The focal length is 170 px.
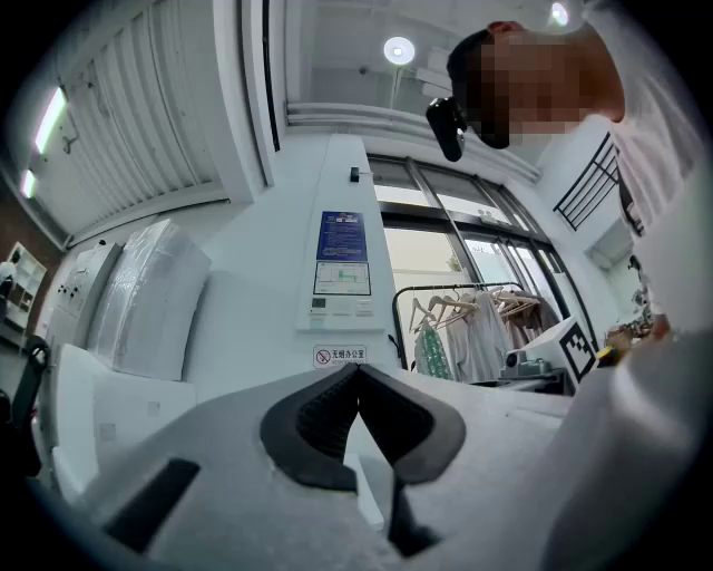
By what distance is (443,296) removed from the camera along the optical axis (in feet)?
3.007

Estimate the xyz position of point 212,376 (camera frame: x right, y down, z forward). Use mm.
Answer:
(-691, 449, 589)

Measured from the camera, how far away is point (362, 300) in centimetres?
85.2

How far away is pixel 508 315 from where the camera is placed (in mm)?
806

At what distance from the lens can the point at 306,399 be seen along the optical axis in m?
0.064

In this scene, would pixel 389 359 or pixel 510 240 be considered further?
pixel 510 240

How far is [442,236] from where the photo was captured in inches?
71.25

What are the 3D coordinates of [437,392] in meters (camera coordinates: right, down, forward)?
(0.037, 0.051, 0.065)

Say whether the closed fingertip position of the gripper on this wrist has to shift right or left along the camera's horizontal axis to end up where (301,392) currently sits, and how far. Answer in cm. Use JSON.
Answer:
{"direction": "left", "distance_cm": 3.4}

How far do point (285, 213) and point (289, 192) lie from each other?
1.032ft

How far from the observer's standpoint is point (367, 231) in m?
1.118

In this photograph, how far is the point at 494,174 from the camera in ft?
9.979

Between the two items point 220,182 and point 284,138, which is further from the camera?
point 284,138

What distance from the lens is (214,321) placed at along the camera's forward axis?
2.375 feet

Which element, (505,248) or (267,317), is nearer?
(267,317)

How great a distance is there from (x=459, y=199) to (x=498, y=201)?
1.033m

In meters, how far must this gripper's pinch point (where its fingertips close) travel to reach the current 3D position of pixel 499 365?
0.816

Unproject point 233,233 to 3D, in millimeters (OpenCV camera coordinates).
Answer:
(-901, -353, 1036)

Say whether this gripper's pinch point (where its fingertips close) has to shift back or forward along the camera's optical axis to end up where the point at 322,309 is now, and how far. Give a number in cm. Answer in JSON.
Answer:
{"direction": "forward", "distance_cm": 69.4}

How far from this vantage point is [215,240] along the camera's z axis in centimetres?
99.1

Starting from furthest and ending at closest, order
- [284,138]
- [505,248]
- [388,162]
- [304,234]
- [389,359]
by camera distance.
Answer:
[388,162], [284,138], [505,248], [304,234], [389,359]

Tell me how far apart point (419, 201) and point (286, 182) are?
1.827 meters

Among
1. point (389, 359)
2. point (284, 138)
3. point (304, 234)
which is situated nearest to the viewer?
point (389, 359)

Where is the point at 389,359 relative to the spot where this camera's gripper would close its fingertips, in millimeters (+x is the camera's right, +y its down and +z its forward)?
(143, 314, 638)

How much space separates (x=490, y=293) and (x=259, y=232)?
1446 mm

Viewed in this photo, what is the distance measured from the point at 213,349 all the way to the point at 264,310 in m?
0.338

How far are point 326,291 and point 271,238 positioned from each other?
0.583 metres
